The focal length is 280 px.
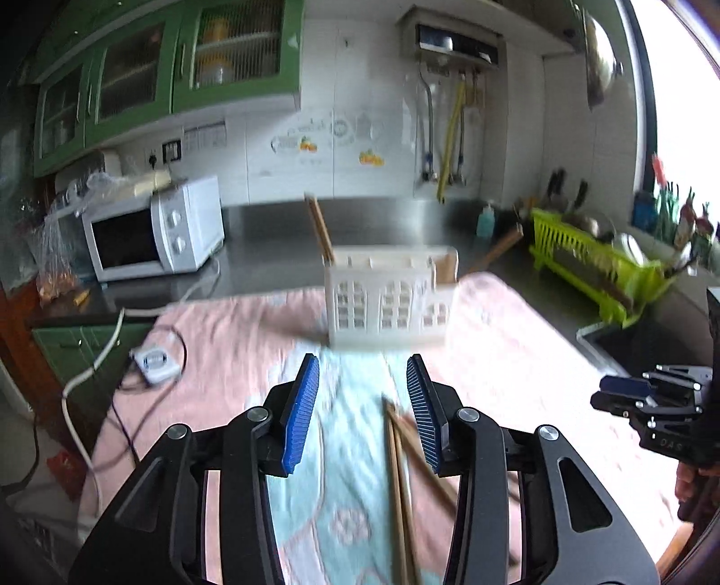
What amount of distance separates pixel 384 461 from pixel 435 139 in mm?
1125

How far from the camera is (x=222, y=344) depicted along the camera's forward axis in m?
0.417

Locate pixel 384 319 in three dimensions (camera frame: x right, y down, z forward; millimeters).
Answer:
(30, 41, 393)

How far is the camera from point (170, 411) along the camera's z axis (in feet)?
0.924

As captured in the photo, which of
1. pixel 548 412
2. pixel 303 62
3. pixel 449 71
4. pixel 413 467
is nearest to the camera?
pixel 413 467

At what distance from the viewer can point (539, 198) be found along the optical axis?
3.325ft

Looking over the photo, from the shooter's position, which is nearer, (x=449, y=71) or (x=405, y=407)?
(x=405, y=407)

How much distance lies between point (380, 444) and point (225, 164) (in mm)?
1039

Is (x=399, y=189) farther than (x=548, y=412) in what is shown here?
Yes

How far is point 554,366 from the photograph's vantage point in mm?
368

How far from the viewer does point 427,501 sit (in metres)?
0.213

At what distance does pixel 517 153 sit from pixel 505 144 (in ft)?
0.236

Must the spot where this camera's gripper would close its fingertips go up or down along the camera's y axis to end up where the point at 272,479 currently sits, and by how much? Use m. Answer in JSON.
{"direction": "down", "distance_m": 0.162}

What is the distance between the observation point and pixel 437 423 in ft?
0.236

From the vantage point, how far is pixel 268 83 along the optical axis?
1.761 feet

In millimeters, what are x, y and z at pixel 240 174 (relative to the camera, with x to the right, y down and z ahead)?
(-464, -442, 913)

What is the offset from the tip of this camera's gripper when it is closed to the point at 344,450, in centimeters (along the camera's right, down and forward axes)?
(-2.1, 14.1, 14.0)

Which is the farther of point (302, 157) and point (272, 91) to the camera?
point (302, 157)

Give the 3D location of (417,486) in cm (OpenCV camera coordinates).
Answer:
(5.6, 20.1, 23.0)

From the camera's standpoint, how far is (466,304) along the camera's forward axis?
543 millimetres

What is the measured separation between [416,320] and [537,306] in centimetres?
38.4

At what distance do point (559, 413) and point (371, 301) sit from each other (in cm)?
31.8

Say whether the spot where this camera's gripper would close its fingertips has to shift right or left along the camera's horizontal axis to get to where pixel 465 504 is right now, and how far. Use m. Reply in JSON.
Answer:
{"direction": "right", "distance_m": 0.023}

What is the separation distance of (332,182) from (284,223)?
24.6 cm

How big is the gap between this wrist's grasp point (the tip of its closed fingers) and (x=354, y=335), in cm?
27.7

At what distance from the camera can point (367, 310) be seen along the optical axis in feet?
1.265

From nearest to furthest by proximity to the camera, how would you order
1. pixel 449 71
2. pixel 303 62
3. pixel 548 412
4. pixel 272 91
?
pixel 548 412 → pixel 272 91 → pixel 303 62 → pixel 449 71
